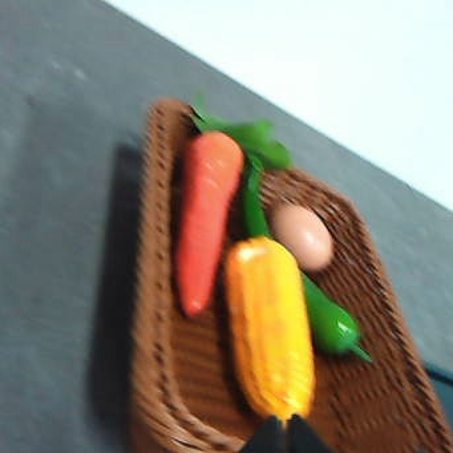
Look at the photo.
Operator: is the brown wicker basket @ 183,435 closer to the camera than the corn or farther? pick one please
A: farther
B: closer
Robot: B
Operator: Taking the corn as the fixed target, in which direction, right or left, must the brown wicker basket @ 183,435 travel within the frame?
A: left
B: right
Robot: B
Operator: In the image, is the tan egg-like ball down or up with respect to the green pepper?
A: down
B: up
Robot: B
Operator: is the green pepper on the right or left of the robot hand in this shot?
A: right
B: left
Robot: A
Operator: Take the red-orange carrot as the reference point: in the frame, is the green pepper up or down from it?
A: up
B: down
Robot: B
